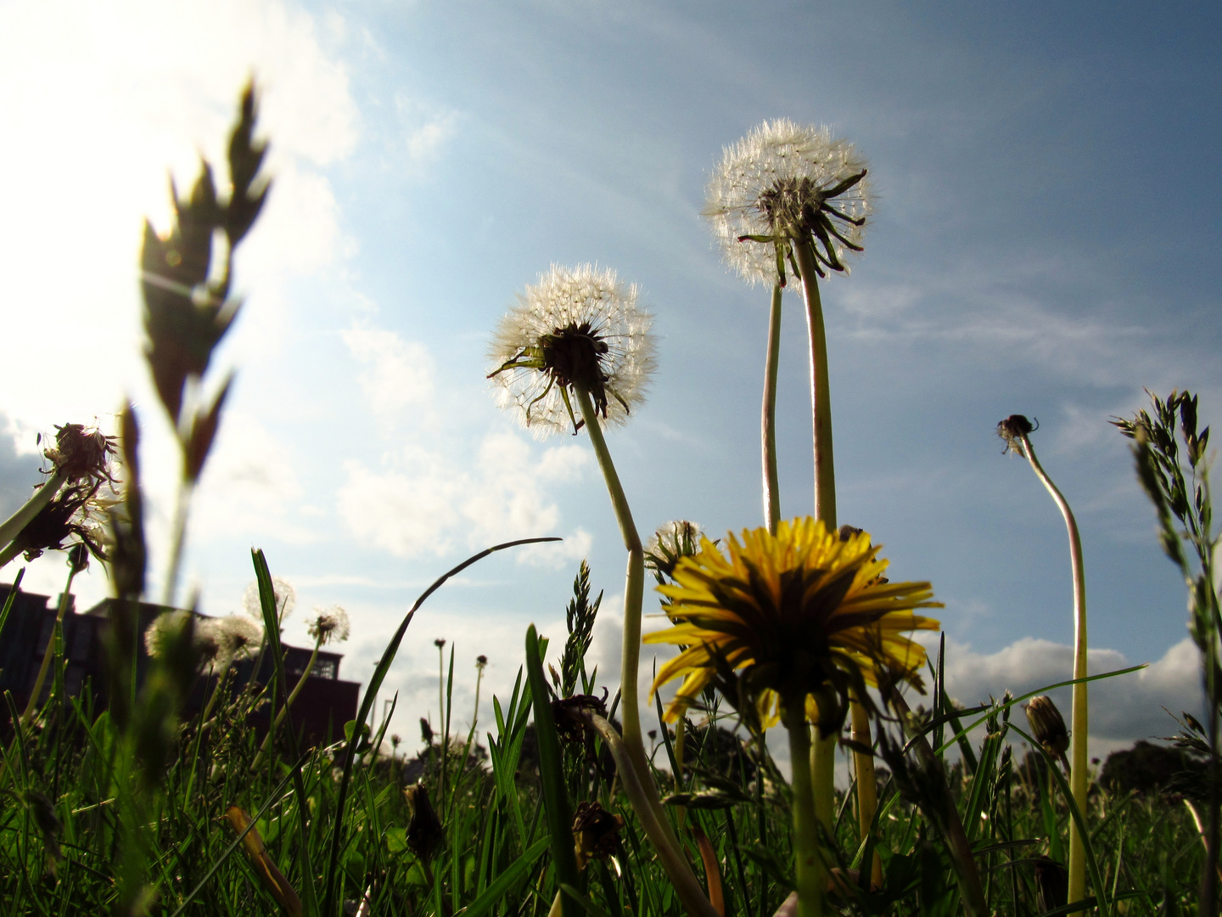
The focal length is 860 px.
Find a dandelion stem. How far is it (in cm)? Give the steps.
Pixel: (632, 653)
Opposite edges: (585, 389), (676, 884)
Size in pixels = √((676 − 585)² + (884 − 389)²) = 503 px
True size ≈ 14.0 cm
Distance = focal length × true size ÷ size in pixels = 860 × 14.0 ÷ 503 = 23.9 cm
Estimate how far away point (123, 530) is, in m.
0.090
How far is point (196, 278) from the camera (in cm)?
9.8
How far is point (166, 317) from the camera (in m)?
0.097
